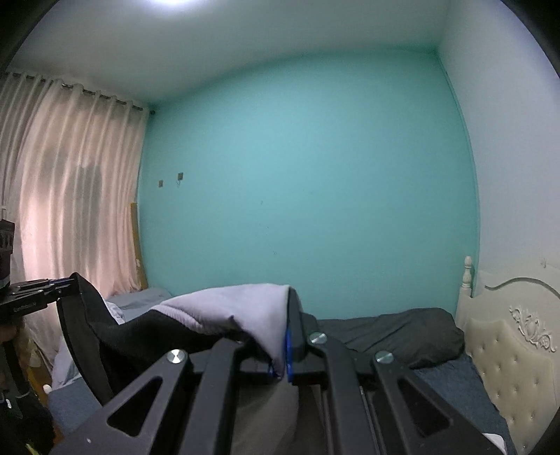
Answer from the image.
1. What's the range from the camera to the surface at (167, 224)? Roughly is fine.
about 6 feet
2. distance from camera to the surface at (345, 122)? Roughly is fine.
about 4 feet
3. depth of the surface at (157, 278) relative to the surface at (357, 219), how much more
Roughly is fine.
about 2 feet
